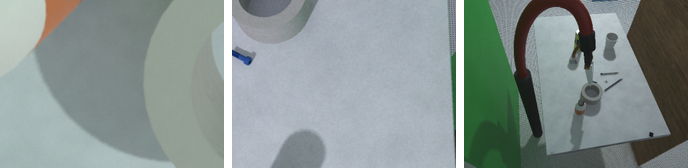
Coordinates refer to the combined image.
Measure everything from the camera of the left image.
The depth of pixel (x=84, y=72) is 29 cm.
The distance of pixel (x=84, y=72) from pixel (x=156, y=8) is about 5 cm.
Checking pixel (x=180, y=44) against pixel (x=156, y=8), the one with less depth is pixel (x=180, y=44).
Going straight from pixel (x=214, y=105) to pixel (x=180, y=44) covers 4 cm.
Measured from the camera, pixel (x=214, y=105) is 25 cm away.
